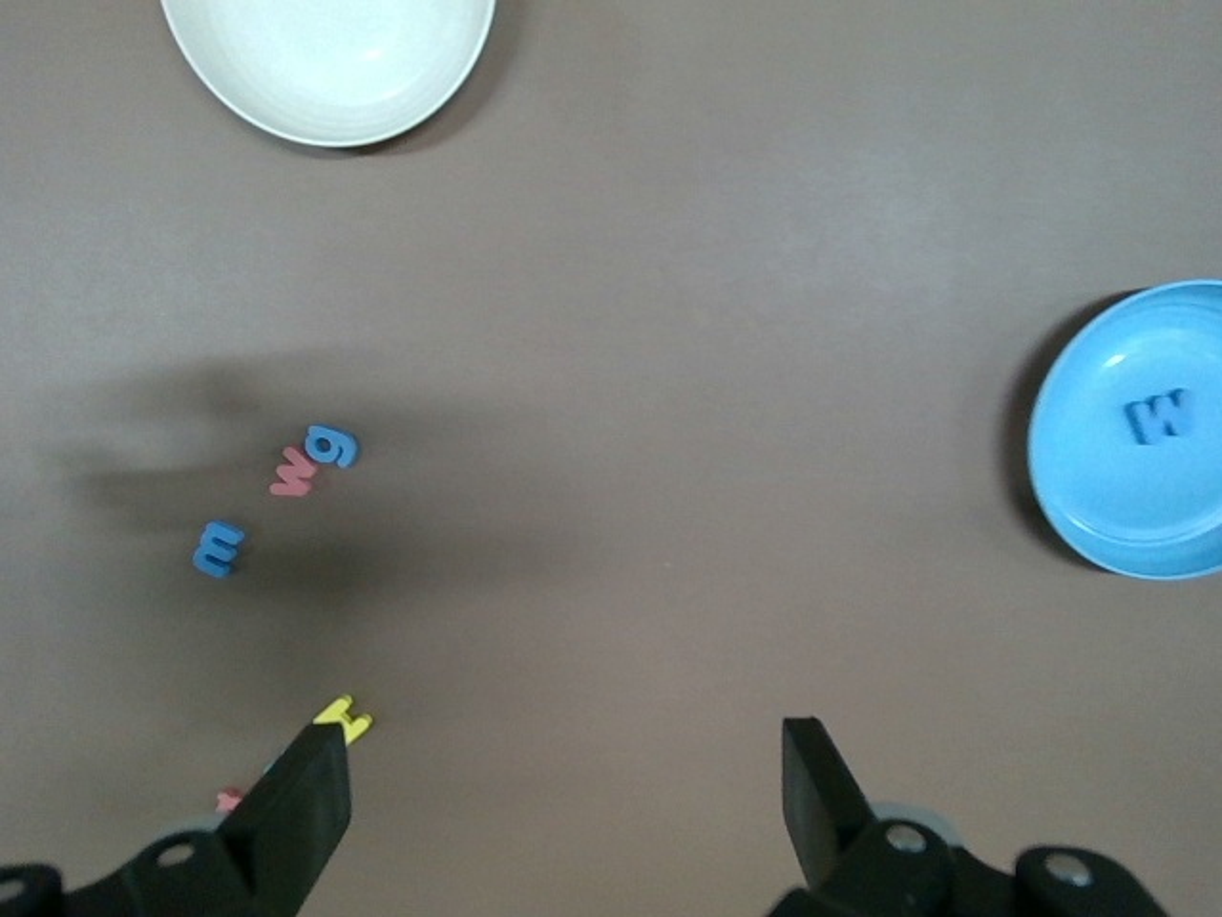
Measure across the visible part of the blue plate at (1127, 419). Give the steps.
Actual size ≈ 18.2 cm
Edge pixels: (1125, 300), (1125, 574)
Size in the image = 574 - 300 = 274 px
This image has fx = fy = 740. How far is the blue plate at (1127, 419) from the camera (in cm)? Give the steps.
Depth = focal length · actual size / size in the image = 740 · 18.2 / 274 = 49.2 cm
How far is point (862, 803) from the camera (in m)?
0.117
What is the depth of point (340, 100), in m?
0.459
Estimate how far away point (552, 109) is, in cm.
46.5
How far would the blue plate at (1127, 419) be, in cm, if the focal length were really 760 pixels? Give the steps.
Depth = focal length · actual size / size in the image = 760 · 18.2 / 274 = 50.5 cm
